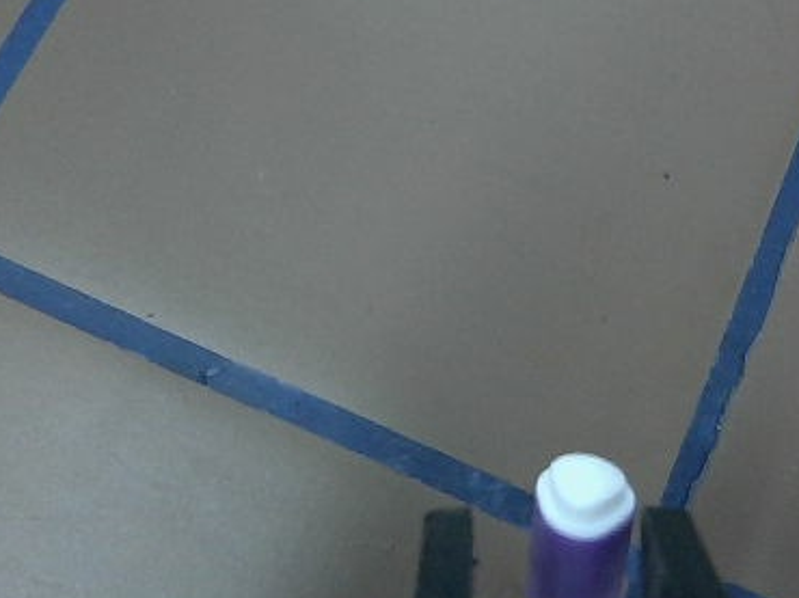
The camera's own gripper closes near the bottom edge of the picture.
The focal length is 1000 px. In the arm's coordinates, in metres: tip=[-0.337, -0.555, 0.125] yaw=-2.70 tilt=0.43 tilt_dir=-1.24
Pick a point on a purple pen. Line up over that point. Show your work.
Purple pen: pixel (586, 499)
Spot straight below the gripper: (556, 570)
Offset right in the picture ≈ 0.003 m
Offset up in the picture ≈ 0.011 m
Picture right, in the arm's axes = (cos(yaw), sin(yaw)) = (cos(-2.70), sin(-2.70)) = (-0.904, -0.427)
Picture up, in the arm's axes = (-sin(yaw), cos(yaw)) = (0.427, -0.904)
Move = offset right * picture right + offset up * picture up = 0.003 * (-0.904, -0.427) + 0.011 * (0.427, -0.904) = (0.002, -0.011) m
Target = tip + move = (-0.337, -0.555) + (0.002, -0.011) = (-0.335, -0.566) m
Length of the move = sqrt(0.002^2 + (-0.011)^2) = 0.011 m
Lined up already (within 0.02 m)? 0.011 < 0.02, so yes
